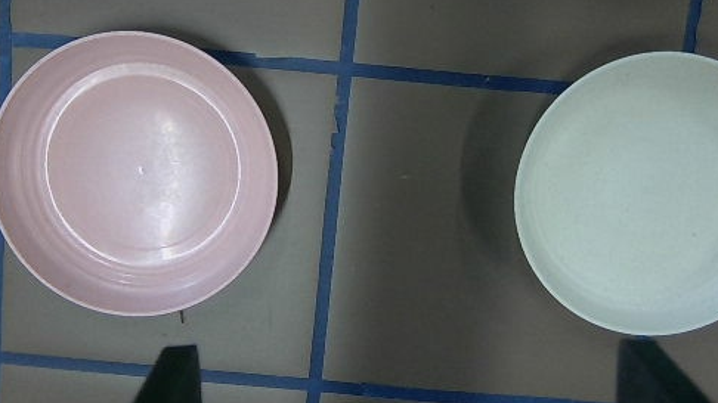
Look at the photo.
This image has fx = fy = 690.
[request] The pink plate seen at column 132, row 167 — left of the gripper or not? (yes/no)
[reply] yes
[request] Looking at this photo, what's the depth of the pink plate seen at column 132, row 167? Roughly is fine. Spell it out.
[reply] five hundred millimetres
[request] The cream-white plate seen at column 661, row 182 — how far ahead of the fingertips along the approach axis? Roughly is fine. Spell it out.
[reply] three hundred thirty-four millimetres
